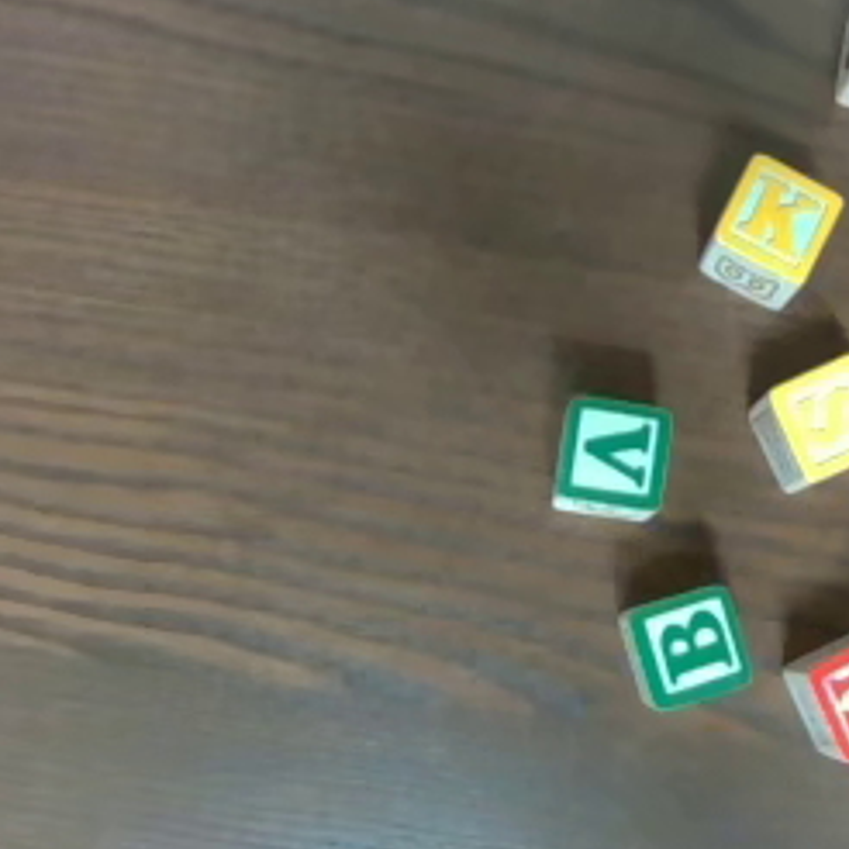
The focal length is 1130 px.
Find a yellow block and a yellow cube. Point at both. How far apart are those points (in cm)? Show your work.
Yellow block: pixel (781, 212), depth ≈ 32.9 cm
Yellow cube: pixel (819, 419), depth ≈ 32.7 cm
Gap across the image ≈ 6.2 cm
Depth gap = 32.9 - 32.7 = 0.2 cm
Straight-line distance = √(gap across the image² + depth gap²) = √(6.2² + 0.2²) = 6.2 cm
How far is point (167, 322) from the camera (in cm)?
34.3
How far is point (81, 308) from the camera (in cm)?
34.1
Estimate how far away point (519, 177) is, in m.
0.35
